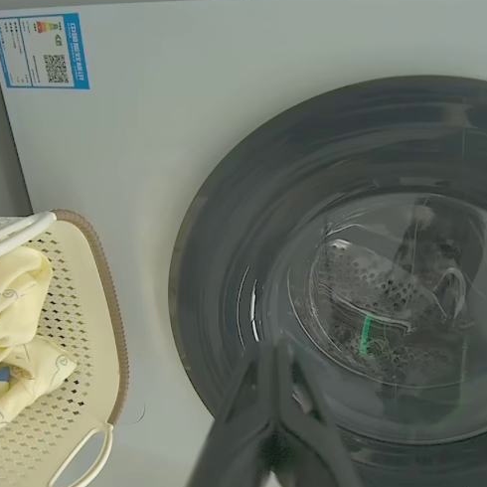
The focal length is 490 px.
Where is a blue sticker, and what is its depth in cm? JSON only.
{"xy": [39, 38], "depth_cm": 45.4}
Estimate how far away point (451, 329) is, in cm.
52.3
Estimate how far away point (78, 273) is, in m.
0.530
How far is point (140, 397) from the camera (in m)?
0.656
